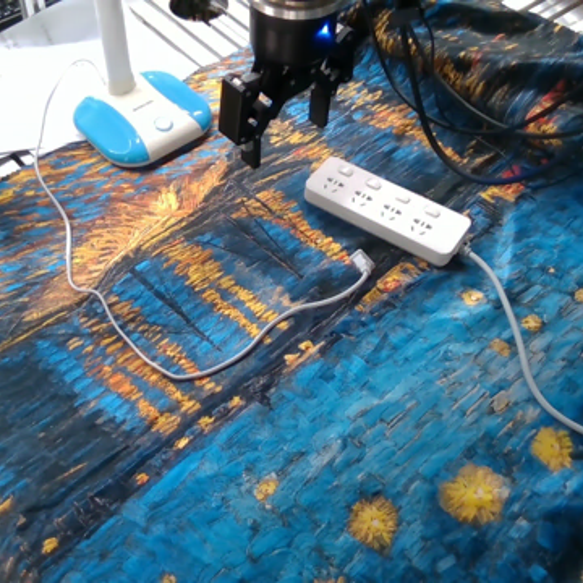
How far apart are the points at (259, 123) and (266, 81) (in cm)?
4.2
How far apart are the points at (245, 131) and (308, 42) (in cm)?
9.8
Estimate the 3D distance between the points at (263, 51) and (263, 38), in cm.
1.2
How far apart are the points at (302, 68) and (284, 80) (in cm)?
2.4
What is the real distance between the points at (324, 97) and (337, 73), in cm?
2.6
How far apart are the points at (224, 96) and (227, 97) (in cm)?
0.3
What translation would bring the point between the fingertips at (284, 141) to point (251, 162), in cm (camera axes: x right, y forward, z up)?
-3.2, -2.6, -2.5
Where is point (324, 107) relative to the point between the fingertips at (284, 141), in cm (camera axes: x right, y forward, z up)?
4.0, -0.6, 3.2
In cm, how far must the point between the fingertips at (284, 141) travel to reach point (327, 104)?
5.6
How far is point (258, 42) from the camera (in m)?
0.631
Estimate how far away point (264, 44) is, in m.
0.626
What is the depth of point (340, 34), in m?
0.688
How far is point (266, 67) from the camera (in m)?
0.642
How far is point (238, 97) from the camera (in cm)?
63.9
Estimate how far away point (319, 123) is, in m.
0.758
